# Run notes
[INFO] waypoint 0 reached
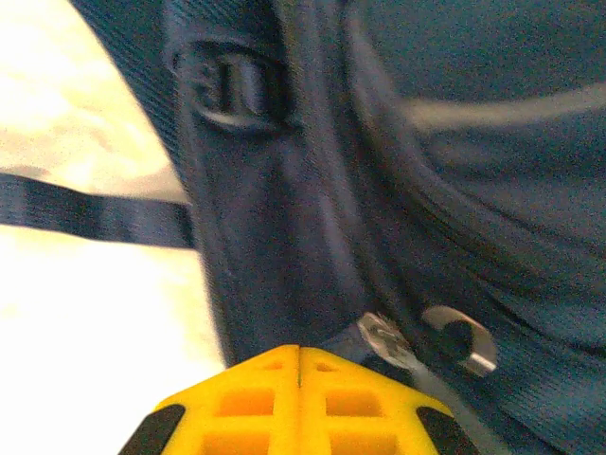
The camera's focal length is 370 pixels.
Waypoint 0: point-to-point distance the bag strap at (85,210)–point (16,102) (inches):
2.6
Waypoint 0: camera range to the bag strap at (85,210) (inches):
7.5
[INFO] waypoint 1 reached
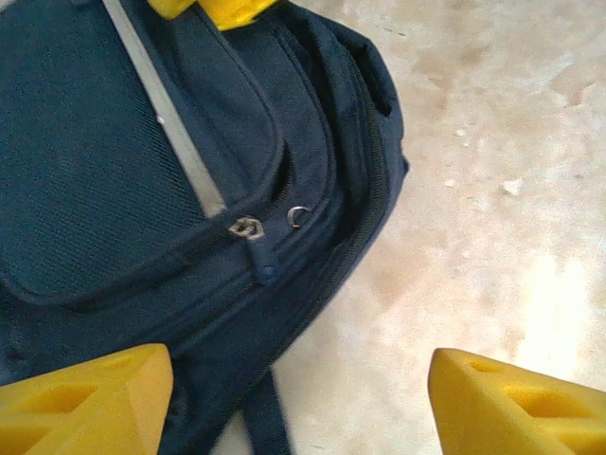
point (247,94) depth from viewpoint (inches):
7.1
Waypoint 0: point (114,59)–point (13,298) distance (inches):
5.2
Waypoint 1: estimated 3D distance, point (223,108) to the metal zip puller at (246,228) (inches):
2.4
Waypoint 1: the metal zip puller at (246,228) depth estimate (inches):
6.7
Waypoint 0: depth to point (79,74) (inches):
7.8
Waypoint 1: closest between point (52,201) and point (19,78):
point (52,201)
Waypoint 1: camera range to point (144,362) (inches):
3.2
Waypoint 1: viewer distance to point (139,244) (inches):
6.4
